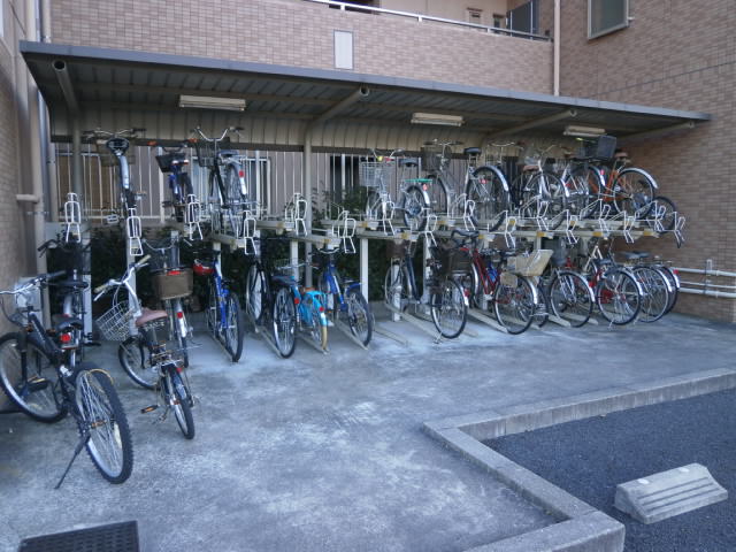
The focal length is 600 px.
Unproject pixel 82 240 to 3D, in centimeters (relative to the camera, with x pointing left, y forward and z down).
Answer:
(293, 616, -36)

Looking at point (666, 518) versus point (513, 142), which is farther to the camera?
point (513, 142)

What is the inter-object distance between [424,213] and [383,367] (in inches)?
88.7

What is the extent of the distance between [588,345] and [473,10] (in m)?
9.25

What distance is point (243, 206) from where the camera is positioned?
6418 mm

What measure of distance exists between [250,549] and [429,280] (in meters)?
5.22

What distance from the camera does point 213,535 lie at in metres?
3.02

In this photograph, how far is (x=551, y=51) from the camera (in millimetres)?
11867

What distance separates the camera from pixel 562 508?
3.19 meters

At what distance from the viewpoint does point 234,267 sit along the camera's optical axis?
367 inches

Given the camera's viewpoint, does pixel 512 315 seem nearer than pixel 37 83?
No

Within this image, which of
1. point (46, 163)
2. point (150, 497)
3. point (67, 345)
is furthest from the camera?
point (46, 163)

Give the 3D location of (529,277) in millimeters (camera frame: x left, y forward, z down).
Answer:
(-2080, 7723, 22)

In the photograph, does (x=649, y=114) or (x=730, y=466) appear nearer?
(x=730, y=466)

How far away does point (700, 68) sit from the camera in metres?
9.05

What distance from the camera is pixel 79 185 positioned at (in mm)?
6918

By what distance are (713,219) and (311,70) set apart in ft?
21.1

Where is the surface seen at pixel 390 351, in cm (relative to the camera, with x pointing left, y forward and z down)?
(-26, 690, 87)

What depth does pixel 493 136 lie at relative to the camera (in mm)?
9492

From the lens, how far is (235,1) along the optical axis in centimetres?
941

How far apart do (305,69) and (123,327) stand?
10.3ft

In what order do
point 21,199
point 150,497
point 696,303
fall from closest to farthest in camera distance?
point 150,497 → point 21,199 → point 696,303

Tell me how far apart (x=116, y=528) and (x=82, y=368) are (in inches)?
39.8
